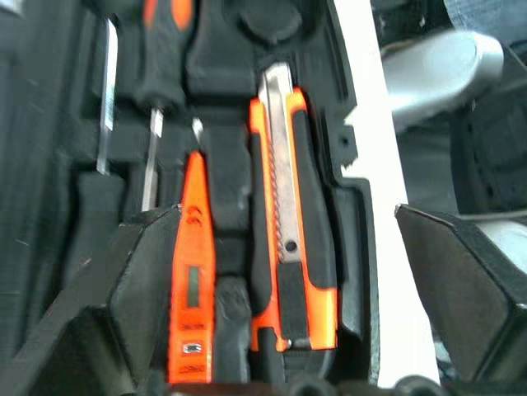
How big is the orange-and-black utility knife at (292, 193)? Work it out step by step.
True span ~ 13.3 cm
Edge pixels: (292, 87), (294, 371)
Span in the image = sqrt((294 - 292)**2 + (371 - 87)**2) = 284 px
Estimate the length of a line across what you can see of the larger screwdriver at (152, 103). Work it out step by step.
True span ~ 2.0 cm
Edge pixels: (138, 102), (179, 106)
Span in the image = sqrt((179 - 138)**2 + (106 - 102)**2) = 41 px
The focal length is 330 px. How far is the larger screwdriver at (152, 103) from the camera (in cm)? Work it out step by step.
Depth = focal length * true span / span in the image = 330 * 2.0 / 41 = 16.1 cm
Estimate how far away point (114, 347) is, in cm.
6.5
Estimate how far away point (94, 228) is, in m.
0.134
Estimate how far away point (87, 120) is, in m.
0.152
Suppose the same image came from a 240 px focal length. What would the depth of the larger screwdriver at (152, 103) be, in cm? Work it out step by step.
Depth = focal length * true span / span in the image = 240 * 2.0 / 41 = 11.7 cm
